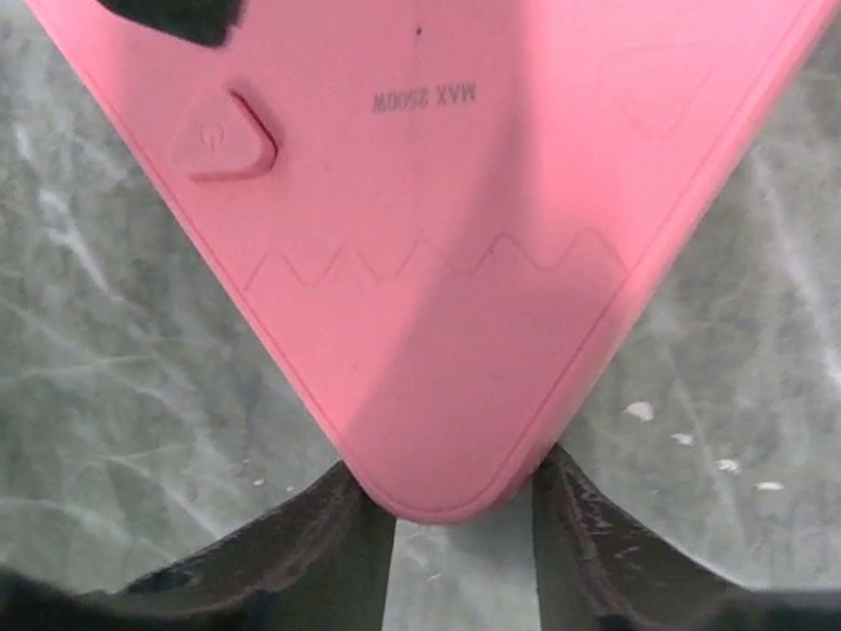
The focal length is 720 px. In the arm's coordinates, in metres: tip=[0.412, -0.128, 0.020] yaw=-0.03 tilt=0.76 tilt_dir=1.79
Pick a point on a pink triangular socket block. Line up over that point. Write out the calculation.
Pink triangular socket block: pixel (441, 156)
Going straight down, the gripper lands at: (475, 437)
Gap right in the picture ≈ 0.005 m (measured in the arm's xy plane; from this camera angle, the point appears left of the landing spot)
Gap up in the picture ≈ 0.054 m
Picture right, in the arm's axes = (cos(yaw), sin(yaw)) = (cos(-0.03), sin(-0.03)) = (1.000, -0.030)
Picture up, in the arm's axes = (-sin(yaw), cos(yaw)) = (0.030, 1.000)
Move = gap right × picture right + gap up × picture up = 0.005 × (1.000, -0.030) + 0.054 × (0.030, 1.000) = (0.007, 0.054) m
Target = tip + move = (0.412, -0.128) + (0.007, 0.054) = (0.419, -0.074) m
Length of the move = √(0.007² + 0.054²) = 0.054 m
Already lined up (within 0.02 m)? 0.054 ≥ 0.02, so no
